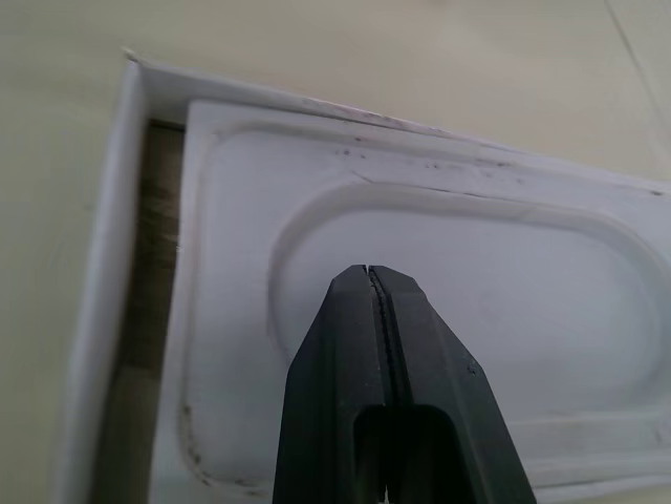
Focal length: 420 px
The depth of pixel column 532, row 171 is 0.14 m.
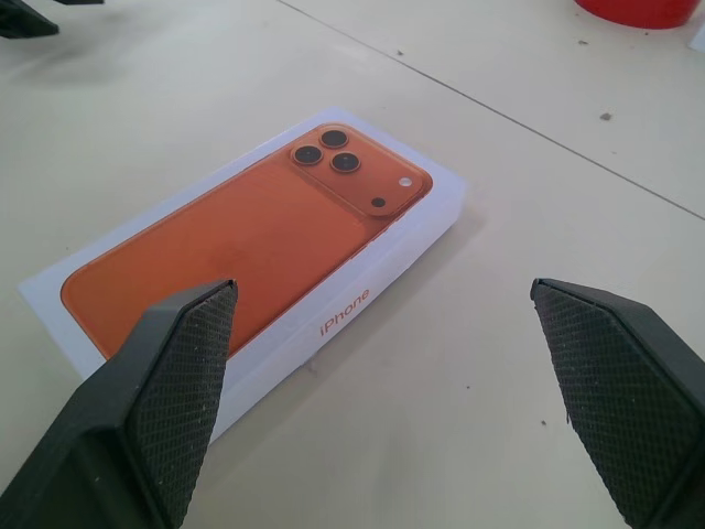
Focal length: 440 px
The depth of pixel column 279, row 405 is 0.17 m.
